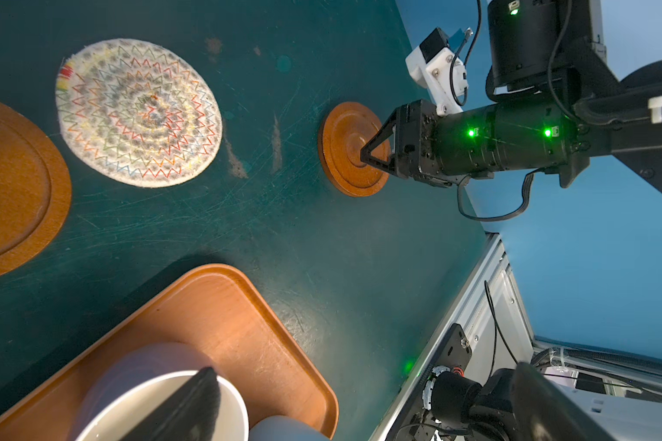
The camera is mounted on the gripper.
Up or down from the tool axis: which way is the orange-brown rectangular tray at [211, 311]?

Down.

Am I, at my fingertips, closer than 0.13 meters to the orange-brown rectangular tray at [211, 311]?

No.

